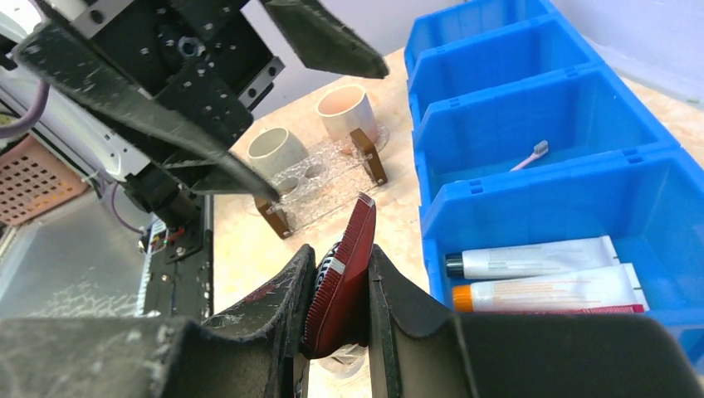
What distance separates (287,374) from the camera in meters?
0.073

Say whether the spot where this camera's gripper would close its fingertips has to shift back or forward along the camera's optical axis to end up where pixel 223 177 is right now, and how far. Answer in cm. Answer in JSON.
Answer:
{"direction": "forward", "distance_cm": 5.0}

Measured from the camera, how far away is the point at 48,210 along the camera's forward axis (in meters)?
0.909

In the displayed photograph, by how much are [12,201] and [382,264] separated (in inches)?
44.39

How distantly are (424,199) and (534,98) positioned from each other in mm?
181

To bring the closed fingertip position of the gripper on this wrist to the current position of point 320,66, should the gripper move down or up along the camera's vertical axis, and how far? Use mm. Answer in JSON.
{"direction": "up", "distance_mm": 100}

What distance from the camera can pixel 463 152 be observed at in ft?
1.630

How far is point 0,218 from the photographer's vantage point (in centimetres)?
88.8

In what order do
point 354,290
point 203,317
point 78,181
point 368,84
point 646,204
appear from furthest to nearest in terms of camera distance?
point 78,181
point 368,84
point 203,317
point 646,204
point 354,290

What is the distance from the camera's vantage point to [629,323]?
0.034 m

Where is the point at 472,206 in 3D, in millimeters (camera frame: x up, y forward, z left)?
(-5, 358, -120)

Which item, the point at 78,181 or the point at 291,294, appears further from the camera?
the point at 78,181

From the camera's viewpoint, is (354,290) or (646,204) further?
(646,204)

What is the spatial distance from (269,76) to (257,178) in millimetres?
97

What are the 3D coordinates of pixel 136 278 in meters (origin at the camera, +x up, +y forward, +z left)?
(-0.132, 0.612, 0.371)

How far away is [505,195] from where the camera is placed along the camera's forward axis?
345 millimetres

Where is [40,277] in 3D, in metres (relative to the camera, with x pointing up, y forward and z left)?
(-0.153, 0.717, 0.631)

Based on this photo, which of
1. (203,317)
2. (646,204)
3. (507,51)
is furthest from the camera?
(507,51)

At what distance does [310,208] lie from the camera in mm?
571

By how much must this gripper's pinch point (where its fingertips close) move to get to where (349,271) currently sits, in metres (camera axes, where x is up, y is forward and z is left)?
(-0.001, -0.038, -0.003)

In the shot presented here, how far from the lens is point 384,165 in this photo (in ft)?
1.952

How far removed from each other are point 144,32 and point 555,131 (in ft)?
1.528

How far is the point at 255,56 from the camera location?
23.0cm

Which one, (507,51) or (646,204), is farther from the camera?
(507,51)

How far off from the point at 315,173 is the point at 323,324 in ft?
1.452

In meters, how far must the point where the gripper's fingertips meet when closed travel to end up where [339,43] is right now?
0.107

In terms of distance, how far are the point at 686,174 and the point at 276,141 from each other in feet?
1.711
